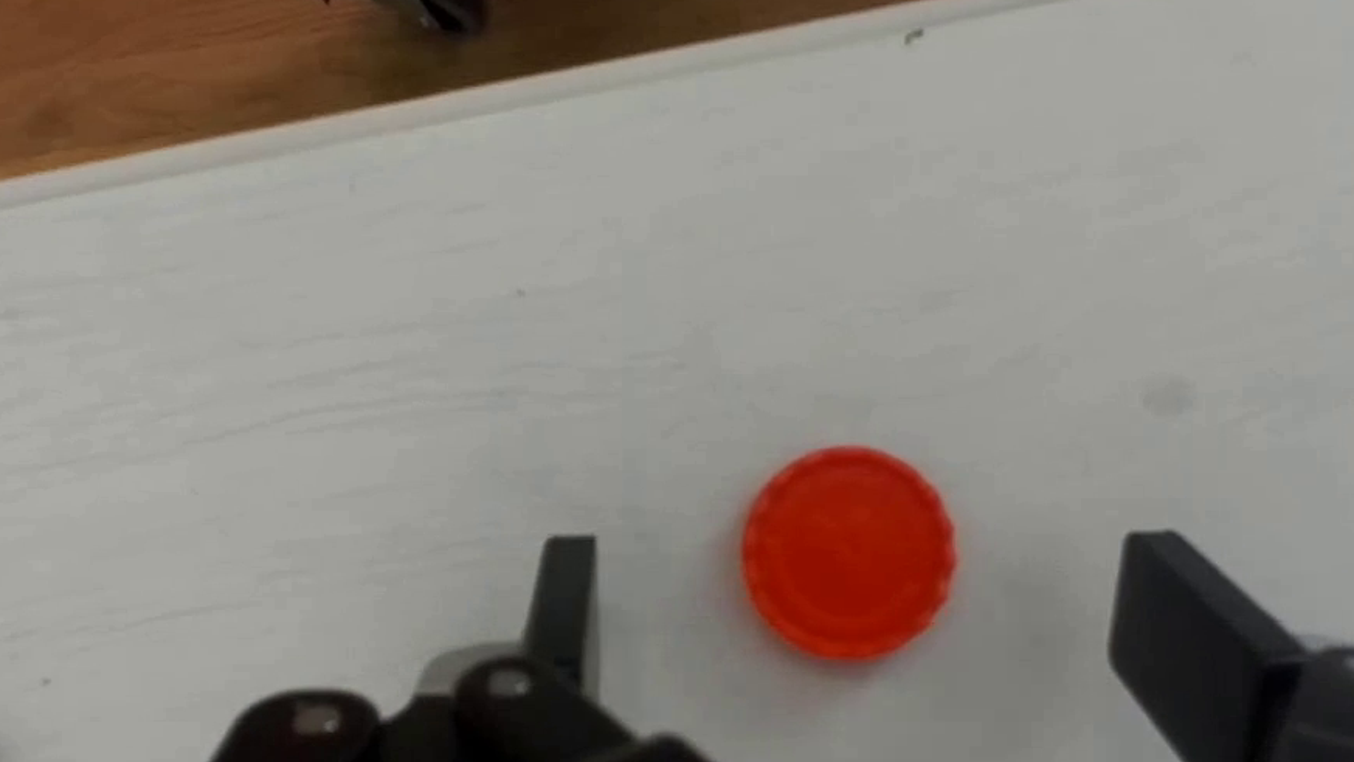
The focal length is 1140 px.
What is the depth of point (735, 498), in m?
0.175
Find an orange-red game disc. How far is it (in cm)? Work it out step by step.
Pixel: (850, 542)
Endpoints: (742, 553), (954, 553)
Span in pixels = 954 - 742 = 212 px
Actual span ≈ 3.2 cm
Depth = focal length * actual span / span in pixels = 1140 * 3.2 / 212 = 17.2 cm
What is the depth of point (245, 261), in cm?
17.3
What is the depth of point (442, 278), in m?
0.174
